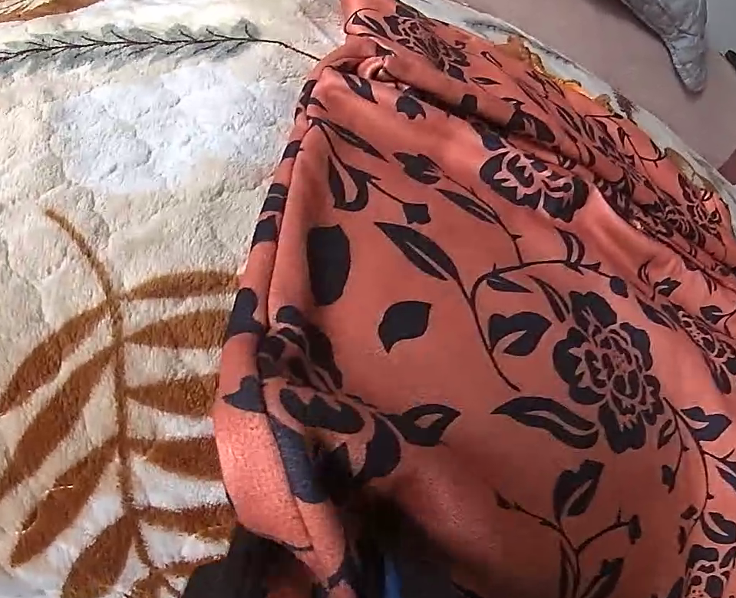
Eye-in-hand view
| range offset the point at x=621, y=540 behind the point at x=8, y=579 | 5.3 centimetres |
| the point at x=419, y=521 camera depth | 10.9 centimetres |
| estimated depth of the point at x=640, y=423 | 17.6 centimetres |
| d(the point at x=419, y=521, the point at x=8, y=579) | 12.6 centimetres |
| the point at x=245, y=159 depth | 17.0 centimetres |
